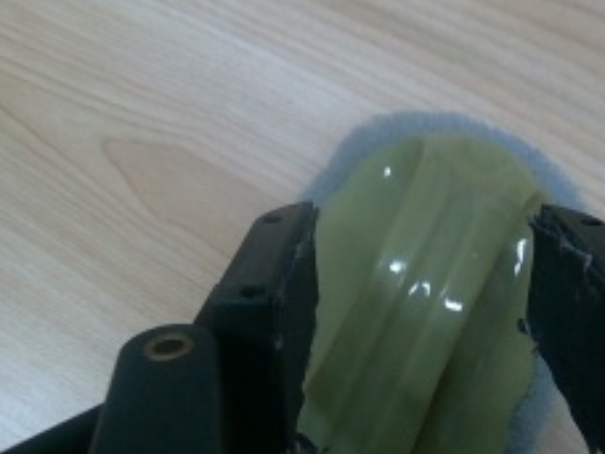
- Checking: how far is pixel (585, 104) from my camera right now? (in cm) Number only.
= 18.0
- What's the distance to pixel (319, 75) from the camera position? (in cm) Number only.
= 19.0
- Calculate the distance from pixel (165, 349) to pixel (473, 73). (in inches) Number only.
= 5.9
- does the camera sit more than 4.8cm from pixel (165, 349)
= yes
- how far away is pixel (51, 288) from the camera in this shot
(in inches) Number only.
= 6.7
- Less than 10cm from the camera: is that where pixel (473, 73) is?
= no
